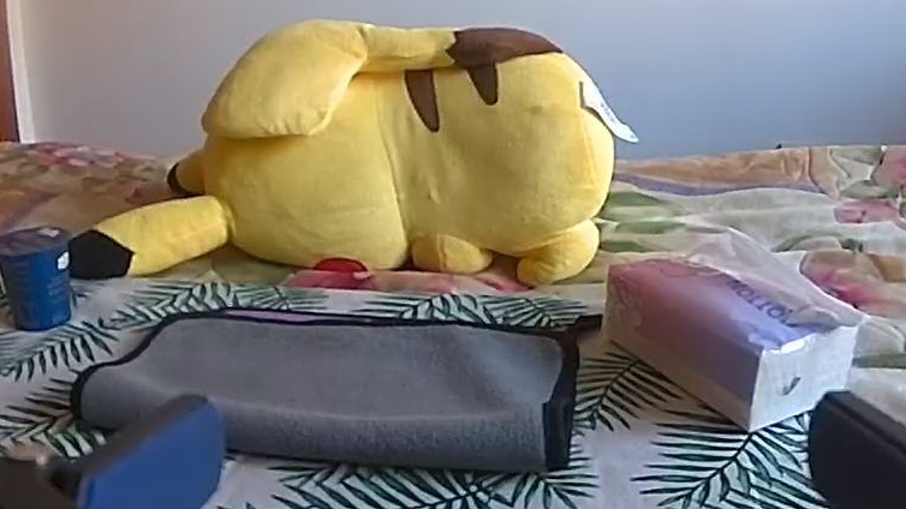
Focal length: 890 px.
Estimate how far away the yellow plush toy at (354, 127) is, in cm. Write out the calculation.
Real span: about 21.4 cm
Edges: (352, 259), (356, 22)
Span in the image = sqrt((356 - 352)^2 + (259 - 22)^2) = 237 px
Depth = focal length * real span / span in the image = 890 * 21.4 / 237 = 80.4 cm
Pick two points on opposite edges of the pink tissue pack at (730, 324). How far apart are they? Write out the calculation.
Real span: about 10.1 cm
Edges: (686, 389), (776, 257)
Span in the image = sqrt((776 - 686)^2 + (389 - 257)^2) = 160 px
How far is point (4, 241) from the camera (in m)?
0.601
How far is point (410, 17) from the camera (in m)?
1.779
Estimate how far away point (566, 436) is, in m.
0.458
